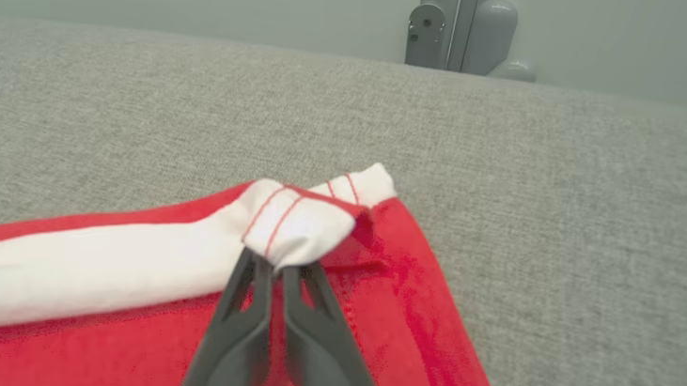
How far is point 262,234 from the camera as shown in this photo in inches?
3.60

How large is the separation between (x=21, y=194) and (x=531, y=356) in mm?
163

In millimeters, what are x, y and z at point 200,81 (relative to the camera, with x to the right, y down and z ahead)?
(-63, -50, 200)

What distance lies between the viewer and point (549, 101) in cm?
20.0

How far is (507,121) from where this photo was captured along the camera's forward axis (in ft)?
0.613

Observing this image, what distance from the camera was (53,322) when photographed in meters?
0.103

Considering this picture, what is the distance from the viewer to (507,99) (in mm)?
199

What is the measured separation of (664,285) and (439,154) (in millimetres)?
72

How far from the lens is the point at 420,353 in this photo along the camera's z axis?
0.107 m

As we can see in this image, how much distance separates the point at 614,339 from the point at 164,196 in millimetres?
130

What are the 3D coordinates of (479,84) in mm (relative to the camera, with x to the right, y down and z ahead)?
(56, -45, 208)

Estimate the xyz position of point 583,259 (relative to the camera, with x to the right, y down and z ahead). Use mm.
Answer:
(65, 18, 138)

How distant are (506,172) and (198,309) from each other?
0.109 metres

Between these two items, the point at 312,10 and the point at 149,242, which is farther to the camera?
the point at 312,10

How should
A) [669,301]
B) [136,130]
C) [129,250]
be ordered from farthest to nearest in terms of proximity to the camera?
1. [136,130]
2. [669,301]
3. [129,250]

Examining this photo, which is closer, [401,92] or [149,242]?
[149,242]

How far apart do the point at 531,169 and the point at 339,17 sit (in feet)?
1.350

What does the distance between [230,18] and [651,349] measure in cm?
54.7

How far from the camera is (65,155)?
0.159 meters

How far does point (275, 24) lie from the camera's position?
0.550 m

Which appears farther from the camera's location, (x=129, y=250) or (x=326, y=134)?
(x=326, y=134)

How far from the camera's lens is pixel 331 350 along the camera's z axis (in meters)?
0.071

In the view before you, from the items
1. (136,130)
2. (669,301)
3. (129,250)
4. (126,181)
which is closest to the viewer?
(129,250)
